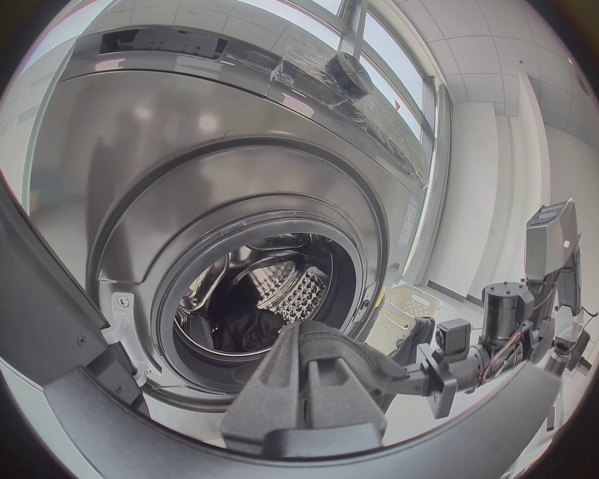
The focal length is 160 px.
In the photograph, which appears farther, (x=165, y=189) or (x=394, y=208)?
(x=394, y=208)

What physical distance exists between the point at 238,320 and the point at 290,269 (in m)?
0.257

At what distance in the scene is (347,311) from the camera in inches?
11.60

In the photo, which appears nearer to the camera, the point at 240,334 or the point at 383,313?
the point at 240,334

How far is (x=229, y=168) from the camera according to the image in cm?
12.1

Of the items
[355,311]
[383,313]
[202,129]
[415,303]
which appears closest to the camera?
[202,129]

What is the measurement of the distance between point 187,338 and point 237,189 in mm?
251

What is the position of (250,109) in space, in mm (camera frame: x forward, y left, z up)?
(106, 39, 105)

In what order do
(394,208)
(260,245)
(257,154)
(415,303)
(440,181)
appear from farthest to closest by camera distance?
(440,181) → (415,303) → (260,245) → (394,208) → (257,154)

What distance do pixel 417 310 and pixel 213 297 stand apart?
1.015m

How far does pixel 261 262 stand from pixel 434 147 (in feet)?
8.281

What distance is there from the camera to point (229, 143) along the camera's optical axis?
0.111 meters

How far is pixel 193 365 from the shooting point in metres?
0.168

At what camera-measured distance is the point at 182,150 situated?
0.094 meters

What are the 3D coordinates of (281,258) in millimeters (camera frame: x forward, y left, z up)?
(537, 58, -63)

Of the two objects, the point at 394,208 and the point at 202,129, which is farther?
the point at 394,208

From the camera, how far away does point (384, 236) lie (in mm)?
267

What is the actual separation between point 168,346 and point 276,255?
40.1 cm

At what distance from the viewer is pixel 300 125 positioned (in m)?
0.131

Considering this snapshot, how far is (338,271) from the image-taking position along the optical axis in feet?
1.048

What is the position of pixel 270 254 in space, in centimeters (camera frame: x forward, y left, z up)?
(50.0, 8.9, -4.6)

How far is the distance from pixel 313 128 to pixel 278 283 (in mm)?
502

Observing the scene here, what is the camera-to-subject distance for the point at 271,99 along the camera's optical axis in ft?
0.359
